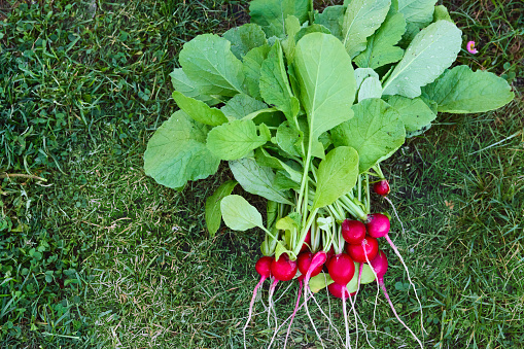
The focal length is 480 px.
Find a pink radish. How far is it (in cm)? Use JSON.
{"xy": [341, 269], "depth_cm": 45.7}
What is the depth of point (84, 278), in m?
0.532
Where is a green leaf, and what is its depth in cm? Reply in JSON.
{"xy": [324, 81], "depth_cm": 40.5}
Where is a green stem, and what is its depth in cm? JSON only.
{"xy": [305, 231], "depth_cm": 44.8}
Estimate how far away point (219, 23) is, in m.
0.528
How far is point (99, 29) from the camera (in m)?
0.536
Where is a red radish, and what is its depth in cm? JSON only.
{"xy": [363, 249], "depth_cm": 45.4}
